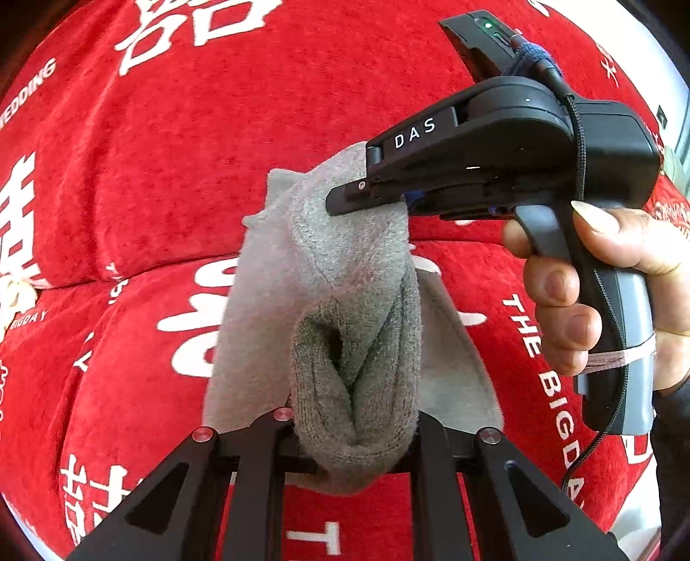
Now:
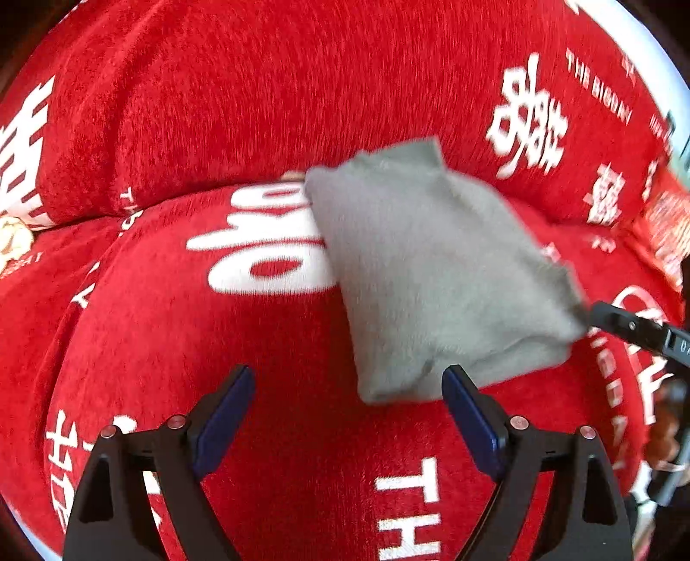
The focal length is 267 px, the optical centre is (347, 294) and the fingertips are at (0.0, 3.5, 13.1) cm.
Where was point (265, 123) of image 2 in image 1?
[210, 211]
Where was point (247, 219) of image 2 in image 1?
[206, 302]
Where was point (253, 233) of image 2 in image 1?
[210, 316]
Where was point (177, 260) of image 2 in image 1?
[153, 340]
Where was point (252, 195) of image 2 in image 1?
[212, 273]
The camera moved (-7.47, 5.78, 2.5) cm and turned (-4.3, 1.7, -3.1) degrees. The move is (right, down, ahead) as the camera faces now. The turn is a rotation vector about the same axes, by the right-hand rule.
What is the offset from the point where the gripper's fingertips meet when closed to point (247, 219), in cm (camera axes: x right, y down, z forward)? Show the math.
Match in image 1: (206, 302)
Lens distortion: too large to triangulate
Depth ≈ 26.3 cm
Right of the camera ≈ -10.7 cm
Down from the camera ≈ -7.9 cm
From the fingertips = (right, down, depth) - fingertips = (-10.7, -7.9, 26.3) - (0.0, 3.5, 13.1) = (-10.7, -11.4, 13.2) cm
Between the fingers? no
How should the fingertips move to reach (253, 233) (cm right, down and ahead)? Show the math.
Match in image 1: (210, 316)
Lens distortion: too large to triangulate
Depth ≈ 24.8 cm
Right of the camera ≈ -9.3 cm
Down from the camera ≈ -6.0 cm
From the fingertips = (right, down, depth) - fingertips = (-9.3, -6.0, 24.8) - (0.0, 3.5, 13.1) = (-9.3, -9.5, 11.7) cm
Between the fingers? no
